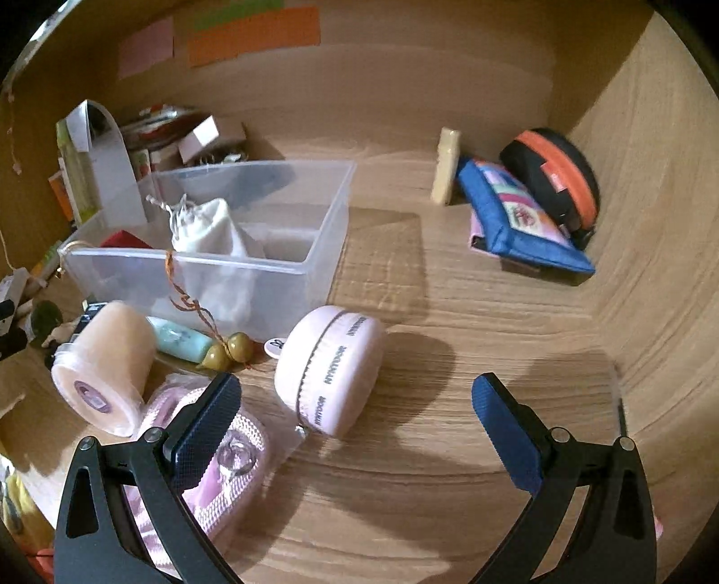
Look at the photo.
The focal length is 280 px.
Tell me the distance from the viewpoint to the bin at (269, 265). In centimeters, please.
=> Depth: 12.4 centimeters.
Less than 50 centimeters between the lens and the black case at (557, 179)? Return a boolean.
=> true
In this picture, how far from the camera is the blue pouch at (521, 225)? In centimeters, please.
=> Roughly 20.1 centimeters.
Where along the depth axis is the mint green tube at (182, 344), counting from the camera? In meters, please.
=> Looks like 0.161 meters.
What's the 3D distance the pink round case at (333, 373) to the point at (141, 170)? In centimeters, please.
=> Approximately 38.6 centimeters.
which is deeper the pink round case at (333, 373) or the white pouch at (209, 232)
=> That's the white pouch.
